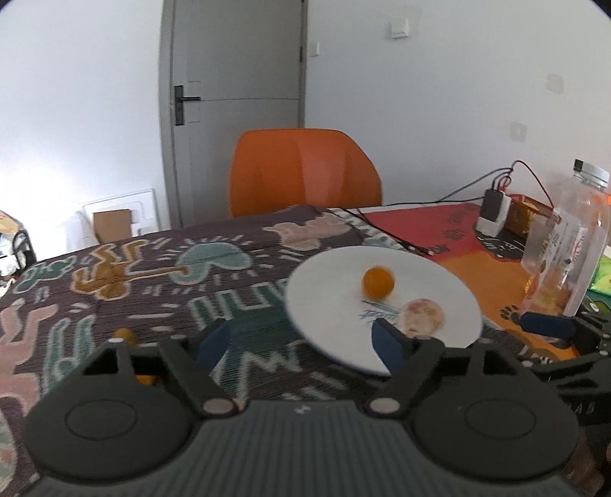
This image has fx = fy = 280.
<question>Would the whole orange near [378, 280] go between two walls 6.6 cm apart?</question>
<answer>yep</answer>
